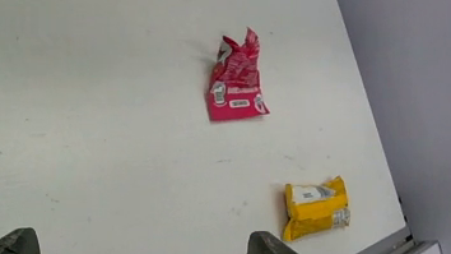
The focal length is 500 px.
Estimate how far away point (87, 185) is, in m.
0.418
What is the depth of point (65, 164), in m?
0.409
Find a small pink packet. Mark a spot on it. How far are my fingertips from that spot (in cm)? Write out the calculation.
Where the fingertips would meet: at (140, 241), depth ≈ 14.9 cm
Small pink packet: at (235, 97), depth ≈ 54.6 cm
Forward = object depth - fingertip depth = 54.6 - 14.9 = 39.7 cm
Right of the fingertips ≈ 8.9 cm
Down from the fingertips ≈ -11.2 cm
Total distance = sqrt(forward^2 + right^2 + down^2) = sqrt(39.7^2 + 8.9^2 + (-11.2)^2) = 42.2 cm
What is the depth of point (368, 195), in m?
0.689
